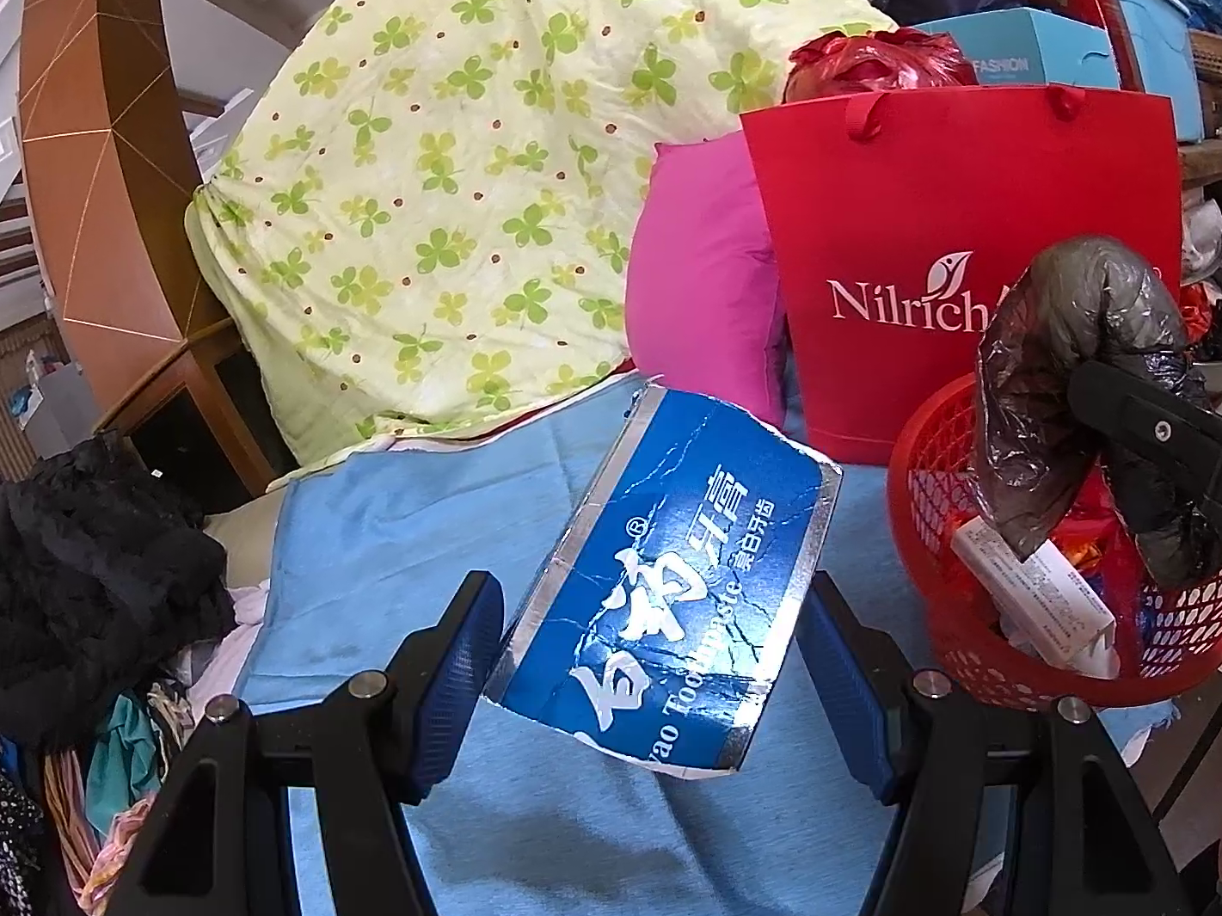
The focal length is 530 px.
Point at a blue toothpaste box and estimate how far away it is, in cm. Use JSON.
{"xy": [646, 642], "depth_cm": 9.2}
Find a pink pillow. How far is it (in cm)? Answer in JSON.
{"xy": [703, 304], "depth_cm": 55.7}
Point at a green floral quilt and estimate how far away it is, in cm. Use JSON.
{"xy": [412, 231], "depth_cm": 97.7}
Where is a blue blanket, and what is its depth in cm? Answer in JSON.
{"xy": [555, 852], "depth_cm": 24.9}
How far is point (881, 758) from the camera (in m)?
0.061
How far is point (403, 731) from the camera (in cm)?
6.4
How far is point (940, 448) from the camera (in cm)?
28.7
